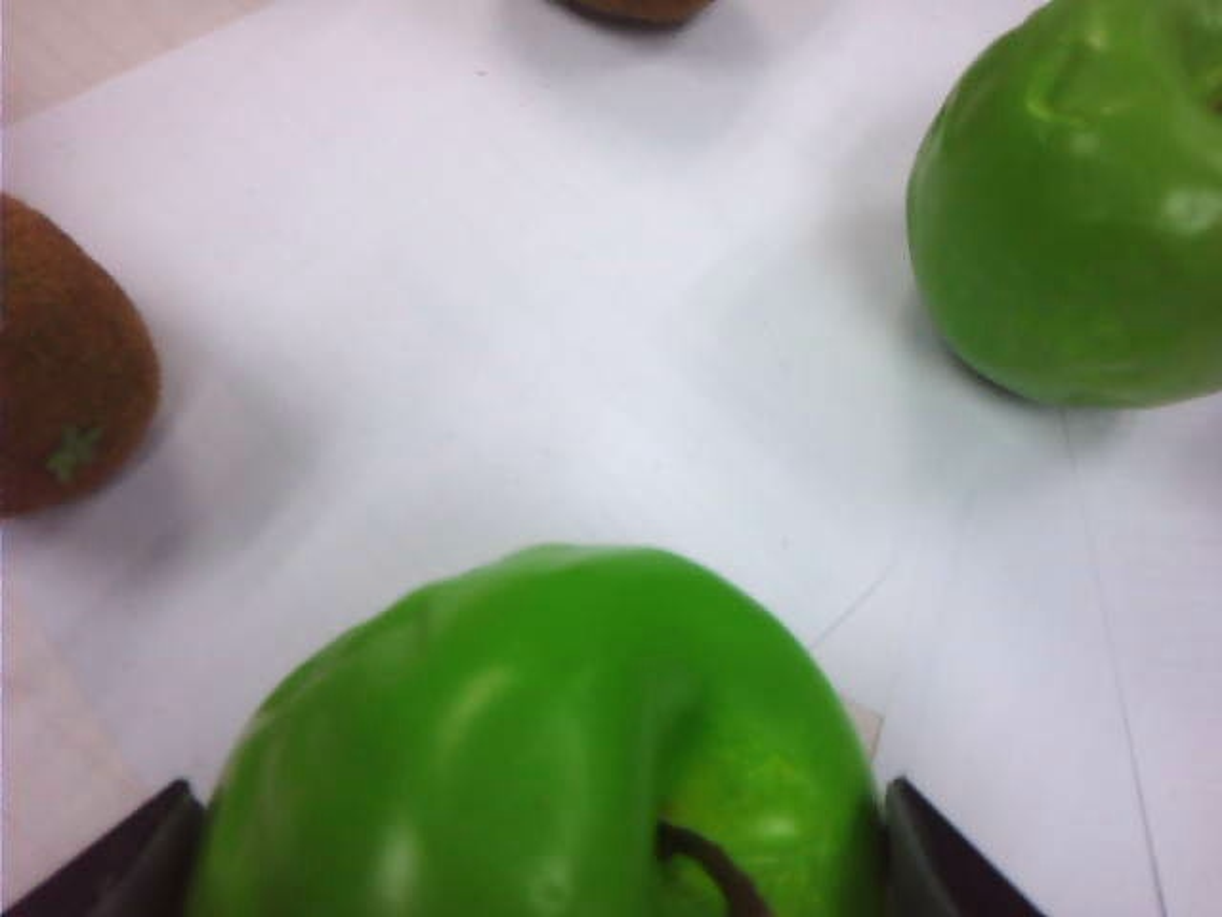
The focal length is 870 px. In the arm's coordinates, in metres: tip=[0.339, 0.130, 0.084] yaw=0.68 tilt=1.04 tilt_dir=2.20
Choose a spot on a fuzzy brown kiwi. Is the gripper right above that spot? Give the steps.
Fuzzy brown kiwi: pixel (79, 358)
Where the gripper would land: (540, 793)
Offset right in the image ≈ -0.076 m
Offset up in the image ≈ 0.063 m
Image right, in the arm's axes = (cos(yaw), sin(yaw)) = (cos(0.68), sin(0.68)) = (0.778, 0.629)
Image up, in the arm's axes = (-sin(yaw), cos(yaw)) = (-0.629, 0.778)
Move = offset right · image right + offset up · image up = -0.076 · (0.778, 0.629) + 0.063 · (-0.629, 0.778) = (-0.099, 0.001) m
Goal = tip + move = (0.339, 0.130) + (-0.099, 0.001) = (0.240, 0.131) m
Distance to move = √((-0.099)² + 0.001²) = 0.099 m
Lined up (within 0.02 m)? 0.099 ≥ 0.02, so no
